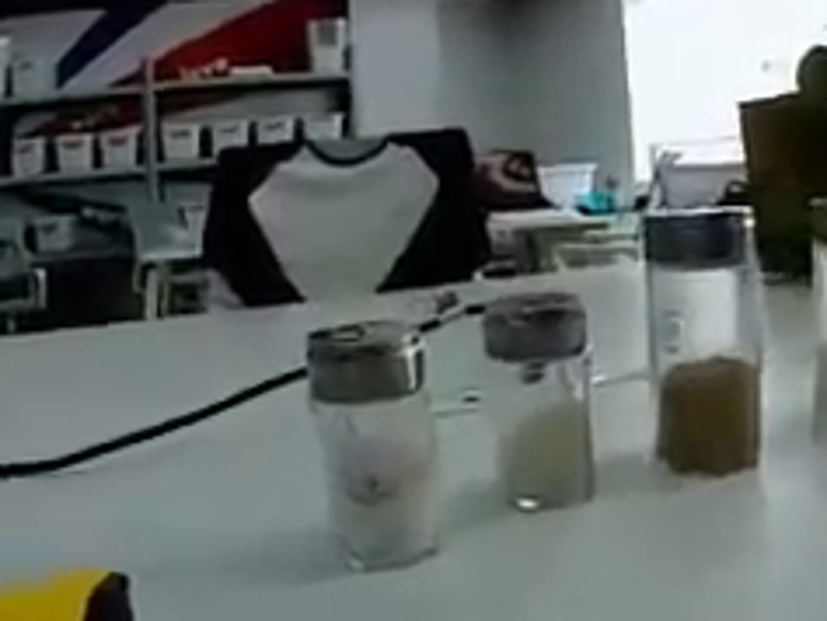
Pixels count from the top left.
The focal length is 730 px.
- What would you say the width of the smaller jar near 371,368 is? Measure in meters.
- about 0.041 m
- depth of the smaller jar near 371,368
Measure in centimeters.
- about 25.1 cm
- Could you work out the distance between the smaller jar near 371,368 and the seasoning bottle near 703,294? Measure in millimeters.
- about 149 mm
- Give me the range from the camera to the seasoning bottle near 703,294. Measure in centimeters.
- about 31.6 cm
